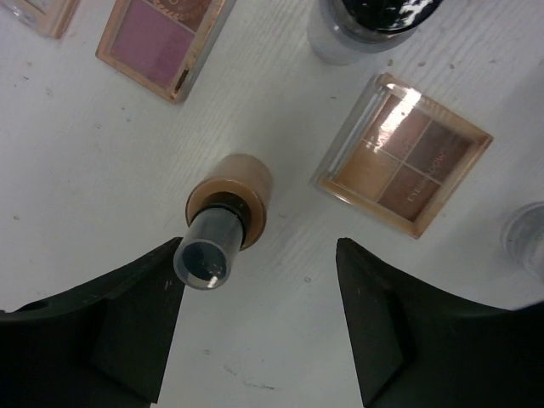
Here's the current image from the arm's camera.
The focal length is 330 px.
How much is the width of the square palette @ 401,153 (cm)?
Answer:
7.0 cm
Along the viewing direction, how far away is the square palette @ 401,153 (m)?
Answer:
0.179 m
